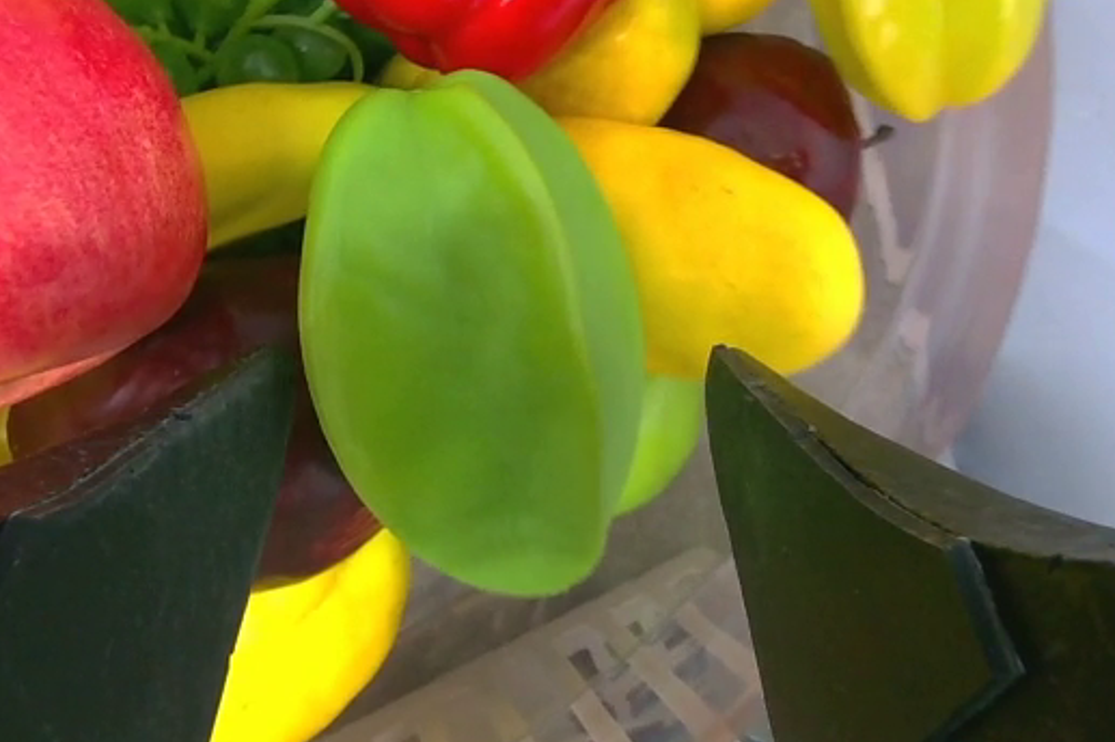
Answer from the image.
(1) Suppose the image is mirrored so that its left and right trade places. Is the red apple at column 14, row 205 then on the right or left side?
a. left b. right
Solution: b. right
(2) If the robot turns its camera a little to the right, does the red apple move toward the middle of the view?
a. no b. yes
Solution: a. no
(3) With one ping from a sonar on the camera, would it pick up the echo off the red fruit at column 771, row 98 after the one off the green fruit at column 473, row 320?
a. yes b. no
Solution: a. yes
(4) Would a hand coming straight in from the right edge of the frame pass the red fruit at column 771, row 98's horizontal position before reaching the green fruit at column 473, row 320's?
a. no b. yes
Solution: b. yes
